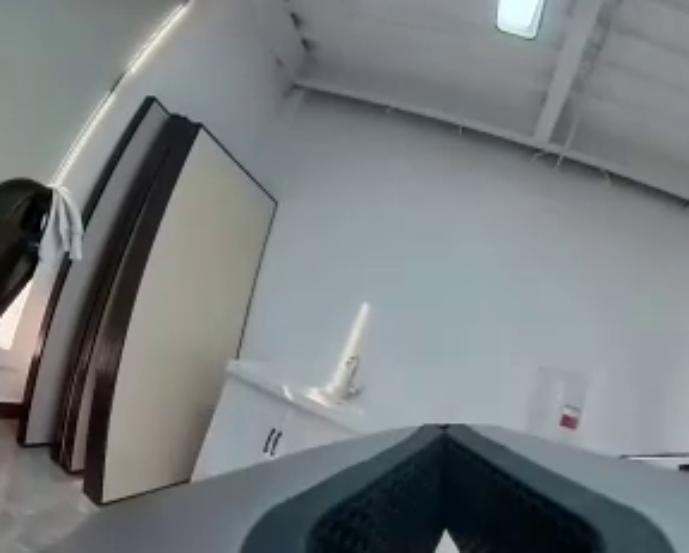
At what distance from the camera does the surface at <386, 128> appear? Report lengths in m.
roughly 2.65 metres

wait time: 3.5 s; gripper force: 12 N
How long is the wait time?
The wait time is 3.5 s.

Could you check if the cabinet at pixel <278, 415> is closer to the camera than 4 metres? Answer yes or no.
yes

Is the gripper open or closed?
It isn't clear from this view whether the gripper is open or closed.

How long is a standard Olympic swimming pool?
A standard Olympic swimming pool is 50 metres long.

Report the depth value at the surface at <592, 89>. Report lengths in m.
roughly 1.67 metres

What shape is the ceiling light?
The ceiling light is roughly rectangular.

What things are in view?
There are large dark-edged panels leaning on a wall, a white cabinet, a ceiling light, a white cloth, and part of the gripper.

